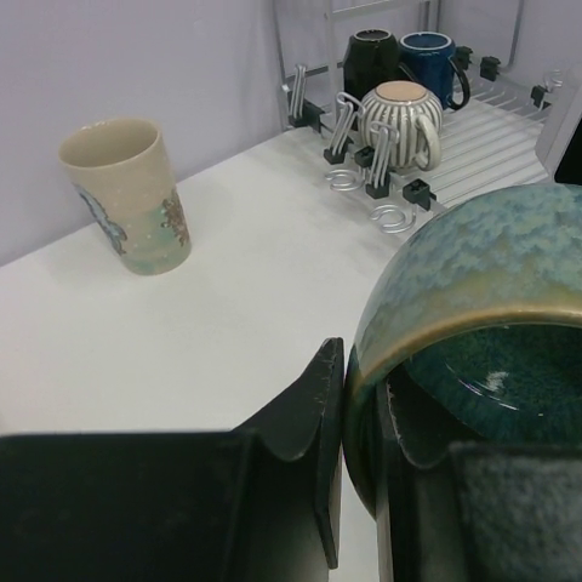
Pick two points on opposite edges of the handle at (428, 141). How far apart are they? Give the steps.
True size ≈ 5.6 cm
Edges: (428, 118), (428, 170)
Apparent size = 170 - 118 = 52 px
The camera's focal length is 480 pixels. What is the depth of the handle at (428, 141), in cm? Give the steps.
Depth = focal length × true size / apparent size = 480 × 5.6 / 52 = 51.7 cm
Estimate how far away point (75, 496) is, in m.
0.032
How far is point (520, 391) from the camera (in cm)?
16.2
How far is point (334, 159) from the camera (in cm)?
58.2
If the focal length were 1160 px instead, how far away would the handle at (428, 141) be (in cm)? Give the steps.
Depth = focal length × true size / apparent size = 1160 × 5.6 / 52 = 124.9 cm
